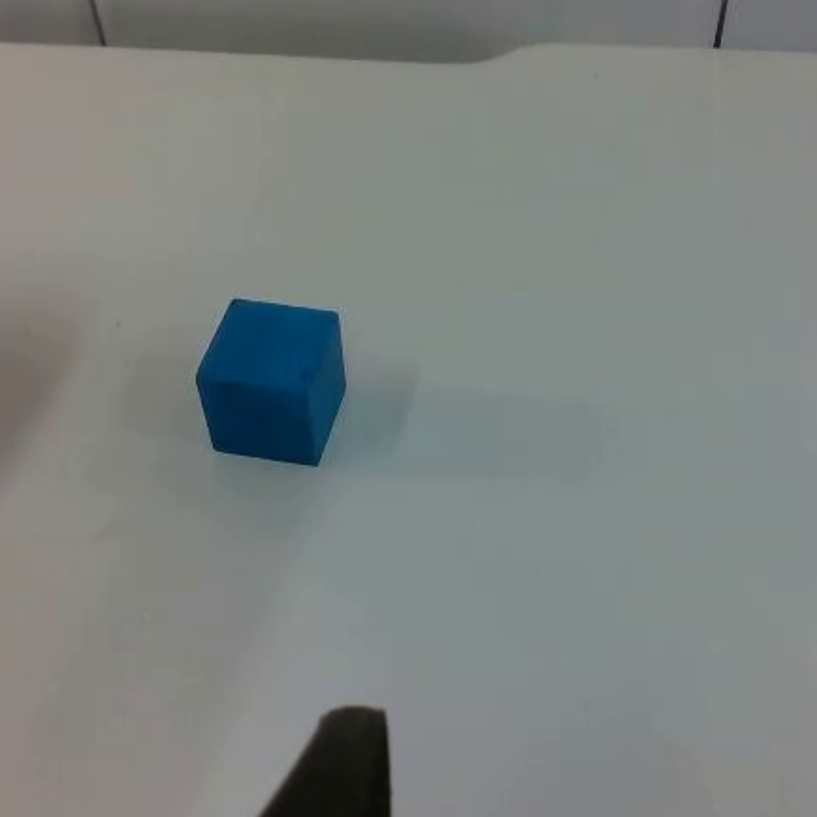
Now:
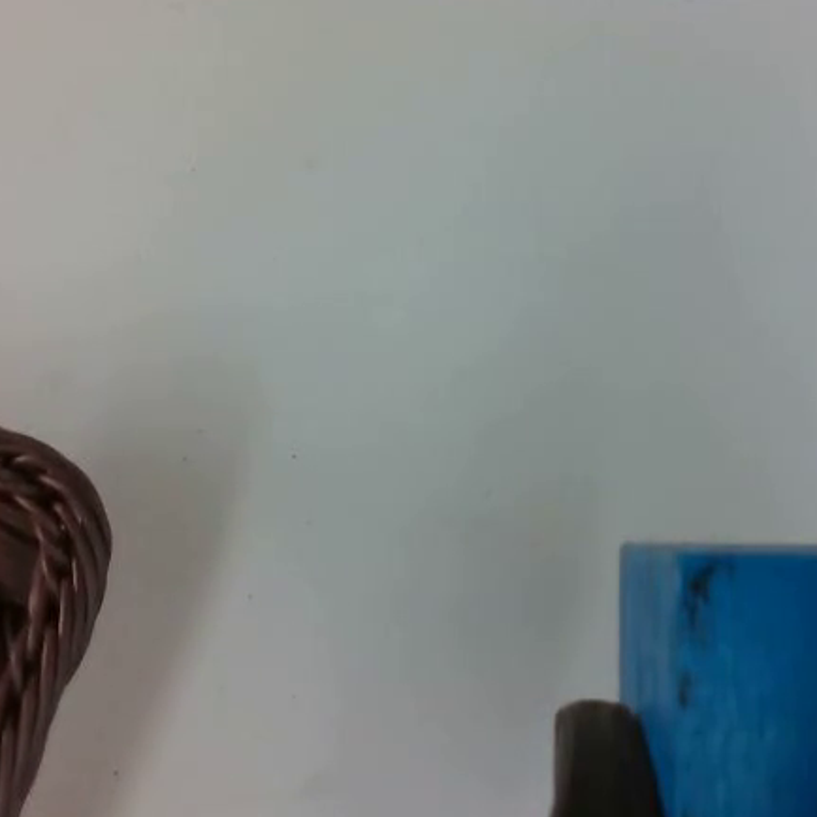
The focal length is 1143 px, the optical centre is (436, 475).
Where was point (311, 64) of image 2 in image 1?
[148, 95]
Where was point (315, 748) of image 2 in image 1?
[106, 490]
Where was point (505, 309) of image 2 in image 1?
[286, 227]
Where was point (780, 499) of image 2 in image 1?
[489, 330]
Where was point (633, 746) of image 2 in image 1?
on the gripper
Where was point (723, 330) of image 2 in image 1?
[450, 237]
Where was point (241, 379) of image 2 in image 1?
[71, 269]
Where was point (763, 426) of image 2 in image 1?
[478, 289]
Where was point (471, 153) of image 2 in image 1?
[266, 142]
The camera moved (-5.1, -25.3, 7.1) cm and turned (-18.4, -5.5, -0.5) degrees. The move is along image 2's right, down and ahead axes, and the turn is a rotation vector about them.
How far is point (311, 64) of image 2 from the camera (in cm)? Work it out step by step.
Same point in image 1: (148, 95)
Lens distortion: small
Without the rotation = (148, 95) rotated by (18.4, 5.5, 0.5) degrees = (227, -368)
Parallax in y = -368 - 64 = -432 px
Pixels from centre = -368 - 475 = -843 px
Depth = (focal length × move down - pixels from centre × move ahead) / parallax = (1143 × (-25.3) - (-843) × 7.1) / (-432) = (-28917.9 - (-5985.3)) / (-432) = -22932.6 / (-432) = 53.1 cm
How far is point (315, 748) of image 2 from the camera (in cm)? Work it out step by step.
Same point in image 1: (106, 490)
Lens distortion: small
Without the rotation = (106, 490) rotated by (18.4, 5.5, 0.5) degrees = (211, 113)
Parallax in y = 113 - 748 = -635 px
Pixels from centre = 113 - 475 = -362 px
Depth = (focal length × move down - pixels from centre × move ahead) / parallax = (1143 × (-25.3) - (-362) × 7.1) / (-635) = (-28917.9 - (-2570.2)) / (-635) = -26347.7 / (-635) = 41.5 cm
